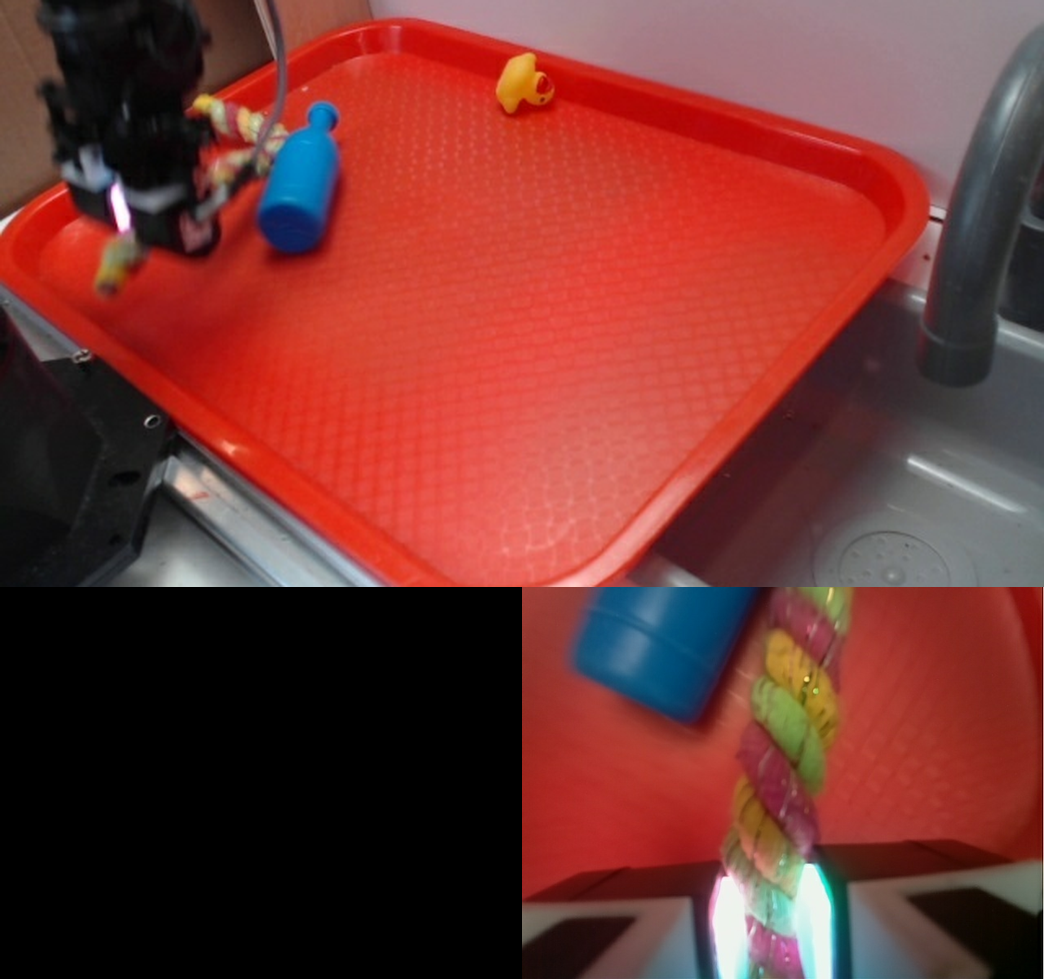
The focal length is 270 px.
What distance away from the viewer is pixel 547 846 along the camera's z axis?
0.307ft

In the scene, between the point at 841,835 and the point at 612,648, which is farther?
the point at 841,835

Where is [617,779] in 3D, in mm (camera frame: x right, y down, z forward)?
(-54, -3, 94)

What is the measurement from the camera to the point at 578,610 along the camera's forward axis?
8.5cm

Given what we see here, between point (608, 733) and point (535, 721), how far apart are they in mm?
27

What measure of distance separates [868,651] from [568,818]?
126 millimetres

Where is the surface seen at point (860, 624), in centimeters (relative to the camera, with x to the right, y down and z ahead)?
(3.3, -6.0, 9.6)

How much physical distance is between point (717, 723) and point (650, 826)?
0.044 m

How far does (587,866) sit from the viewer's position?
0.314 feet

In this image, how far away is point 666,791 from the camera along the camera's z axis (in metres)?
0.096

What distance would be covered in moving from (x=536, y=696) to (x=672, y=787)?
58mm

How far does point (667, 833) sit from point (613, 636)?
0.065 metres

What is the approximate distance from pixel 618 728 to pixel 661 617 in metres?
0.040

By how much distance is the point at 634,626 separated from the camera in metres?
0.072

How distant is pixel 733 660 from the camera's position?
3.66 inches

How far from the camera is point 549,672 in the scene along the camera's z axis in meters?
0.087

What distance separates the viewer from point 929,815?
107mm

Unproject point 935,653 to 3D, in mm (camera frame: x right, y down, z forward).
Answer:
(65, -52, 100)

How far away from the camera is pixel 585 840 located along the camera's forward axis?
95 mm
